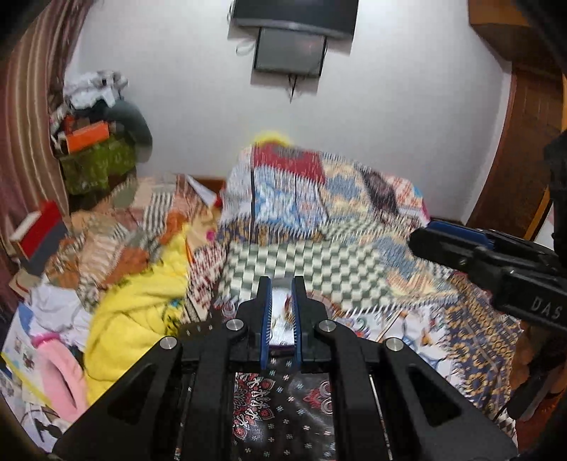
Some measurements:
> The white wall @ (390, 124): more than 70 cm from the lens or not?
yep
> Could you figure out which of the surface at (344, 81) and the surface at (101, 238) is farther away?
the surface at (344, 81)
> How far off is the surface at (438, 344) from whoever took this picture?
24.3 cm
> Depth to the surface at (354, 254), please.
34.2 cm
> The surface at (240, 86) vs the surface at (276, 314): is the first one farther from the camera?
yep
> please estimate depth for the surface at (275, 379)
19.8 cm
